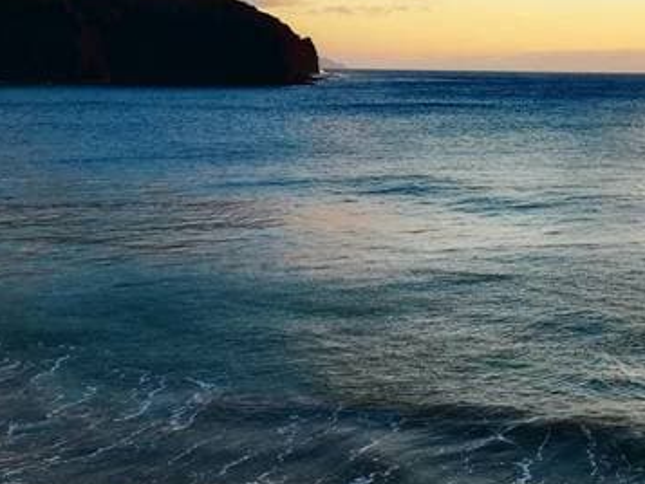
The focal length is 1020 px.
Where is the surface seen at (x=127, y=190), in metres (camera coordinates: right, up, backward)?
(-9.49, 2.58, -52.24)

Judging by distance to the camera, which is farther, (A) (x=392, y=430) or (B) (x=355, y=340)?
(B) (x=355, y=340)

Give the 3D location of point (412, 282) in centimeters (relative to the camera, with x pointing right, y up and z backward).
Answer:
(259, -116, -2889)

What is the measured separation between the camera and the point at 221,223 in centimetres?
4157

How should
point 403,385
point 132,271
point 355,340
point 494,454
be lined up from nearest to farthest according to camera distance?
1. point 494,454
2. point 403,385
3. point 355,340
4. point 132,271

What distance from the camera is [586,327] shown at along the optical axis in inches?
927

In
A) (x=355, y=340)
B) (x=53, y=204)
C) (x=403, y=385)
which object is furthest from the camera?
(x=53, y=204)

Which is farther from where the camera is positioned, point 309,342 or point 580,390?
point 309,342

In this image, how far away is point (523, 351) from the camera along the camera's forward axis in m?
21.8

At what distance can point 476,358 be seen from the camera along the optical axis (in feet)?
69.7

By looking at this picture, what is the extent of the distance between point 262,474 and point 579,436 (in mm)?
5232

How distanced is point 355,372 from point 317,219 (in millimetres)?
21479

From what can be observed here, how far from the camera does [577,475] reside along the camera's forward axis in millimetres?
15272

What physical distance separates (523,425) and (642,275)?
1326cm

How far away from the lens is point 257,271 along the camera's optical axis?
31106 mm

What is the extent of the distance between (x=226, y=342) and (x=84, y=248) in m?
13.9

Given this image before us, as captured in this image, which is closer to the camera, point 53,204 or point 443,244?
point 443,244

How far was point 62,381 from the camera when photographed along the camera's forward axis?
68.5 ft

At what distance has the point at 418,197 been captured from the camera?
48096 millimetres

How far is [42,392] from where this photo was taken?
66.4ft

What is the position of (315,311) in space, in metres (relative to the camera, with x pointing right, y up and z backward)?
(-0.13, -1.73, -25.85)

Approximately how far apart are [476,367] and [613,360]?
9.75ft

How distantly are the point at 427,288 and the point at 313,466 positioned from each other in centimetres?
1265
